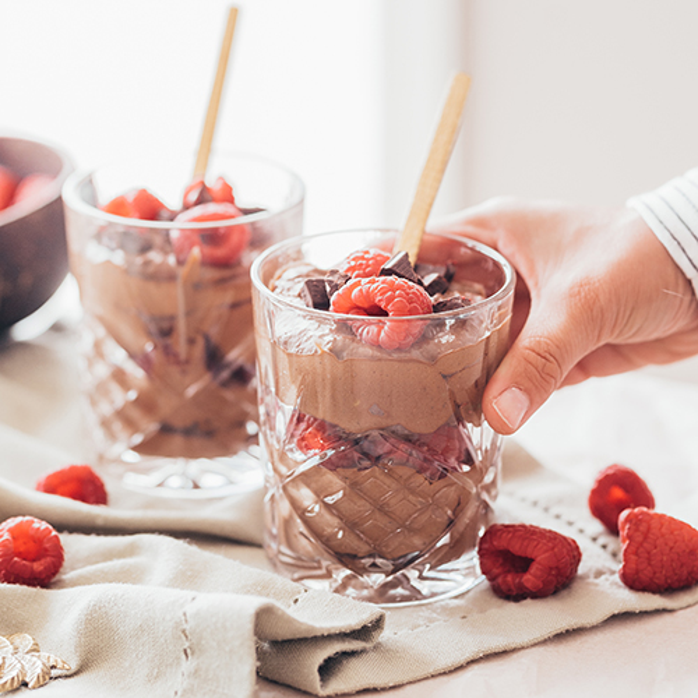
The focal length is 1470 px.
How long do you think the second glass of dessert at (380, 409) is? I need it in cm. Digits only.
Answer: 10.3
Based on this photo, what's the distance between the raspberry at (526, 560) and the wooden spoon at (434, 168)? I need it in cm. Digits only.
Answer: 11.9
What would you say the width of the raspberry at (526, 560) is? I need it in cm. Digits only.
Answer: 2.1
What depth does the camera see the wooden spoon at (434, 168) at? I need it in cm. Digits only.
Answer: 44.1
